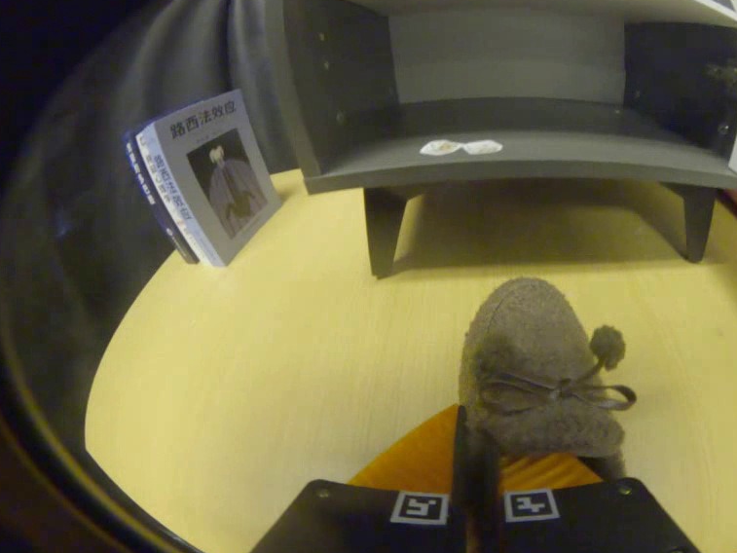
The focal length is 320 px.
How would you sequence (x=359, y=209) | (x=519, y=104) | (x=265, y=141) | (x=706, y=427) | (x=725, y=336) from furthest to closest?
1. (x=265, y=141)
2. (x=359, y=209)
3. (x=519, y=104)
4. (x=725, y=336)
5. (x=706, y=427)

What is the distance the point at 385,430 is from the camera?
0.186 m

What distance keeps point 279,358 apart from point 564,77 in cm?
52.8

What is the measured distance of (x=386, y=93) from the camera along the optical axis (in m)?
0.344

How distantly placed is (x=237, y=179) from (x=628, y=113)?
0.531 meters

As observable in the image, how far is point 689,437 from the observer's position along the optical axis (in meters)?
0.097

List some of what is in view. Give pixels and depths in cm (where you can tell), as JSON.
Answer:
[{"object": "yellow table", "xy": [254, 381], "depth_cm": 24.9}, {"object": "book", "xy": [206, 175]}, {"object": "shoe cabinet", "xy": [517, 68], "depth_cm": 32.4}, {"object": "small white scrap", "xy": [461, 148], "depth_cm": 19.3}]

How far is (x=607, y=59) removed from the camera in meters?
0.257

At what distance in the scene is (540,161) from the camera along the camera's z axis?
0.526ft

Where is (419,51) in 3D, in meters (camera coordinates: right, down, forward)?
(0.033, -0.367, 0.345)

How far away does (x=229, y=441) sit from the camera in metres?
0.209

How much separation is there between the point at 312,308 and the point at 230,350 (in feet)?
0.321

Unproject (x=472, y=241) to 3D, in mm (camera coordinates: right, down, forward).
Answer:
(104, -41, 310)

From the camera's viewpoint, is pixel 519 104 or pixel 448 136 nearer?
pixel 448 136

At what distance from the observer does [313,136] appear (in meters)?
0.200

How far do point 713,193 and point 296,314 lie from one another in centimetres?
40.6

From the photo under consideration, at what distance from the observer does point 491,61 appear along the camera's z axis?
0.329 meters

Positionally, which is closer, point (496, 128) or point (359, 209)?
point (496, 128)
